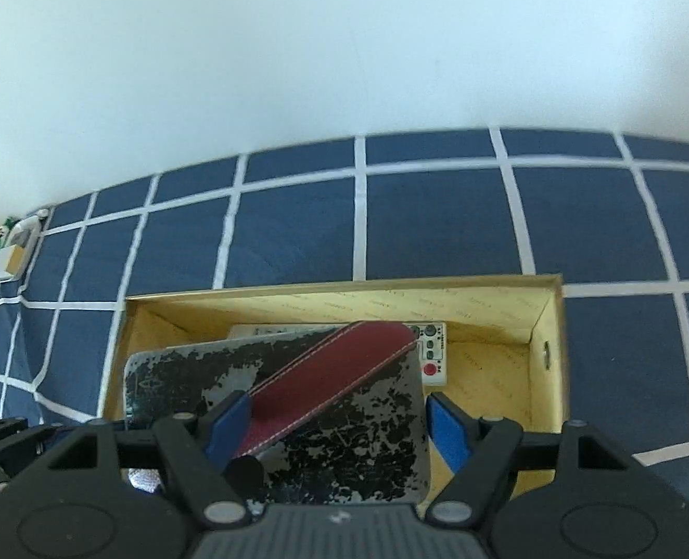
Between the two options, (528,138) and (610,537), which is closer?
(610,537)

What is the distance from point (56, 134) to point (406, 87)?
19.86 inches

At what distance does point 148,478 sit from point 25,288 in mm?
630

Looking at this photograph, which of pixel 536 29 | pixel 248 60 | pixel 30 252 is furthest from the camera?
pixel 30 252

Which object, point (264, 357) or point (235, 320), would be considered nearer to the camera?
point (264, 357)

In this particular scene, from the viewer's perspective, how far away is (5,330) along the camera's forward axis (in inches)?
19.70

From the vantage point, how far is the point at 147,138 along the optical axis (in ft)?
1.51

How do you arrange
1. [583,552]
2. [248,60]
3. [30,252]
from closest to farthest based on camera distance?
1. [583,552]
2. [248,60]
3. [30,252]

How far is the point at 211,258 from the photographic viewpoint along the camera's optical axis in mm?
420

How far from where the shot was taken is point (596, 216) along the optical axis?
0.32 metres

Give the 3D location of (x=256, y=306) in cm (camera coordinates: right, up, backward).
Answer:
(-6.3, -1.9, -27.3)

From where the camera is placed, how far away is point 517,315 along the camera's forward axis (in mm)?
246

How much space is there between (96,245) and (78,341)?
156 mm

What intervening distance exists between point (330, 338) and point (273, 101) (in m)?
0.35

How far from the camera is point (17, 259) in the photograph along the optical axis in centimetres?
53.9

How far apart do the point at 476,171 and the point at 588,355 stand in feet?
0.70

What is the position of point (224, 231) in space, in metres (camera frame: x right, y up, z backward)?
(-0.139, 0.057, -0.431)

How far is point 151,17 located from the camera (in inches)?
11.63

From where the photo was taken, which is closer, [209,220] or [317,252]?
[317,252]

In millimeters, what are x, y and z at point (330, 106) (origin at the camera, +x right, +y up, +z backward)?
(-15, 195, -406)

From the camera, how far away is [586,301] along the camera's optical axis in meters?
0.29

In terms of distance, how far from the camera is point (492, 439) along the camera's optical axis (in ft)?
0.26

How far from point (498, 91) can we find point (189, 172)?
41.0cm
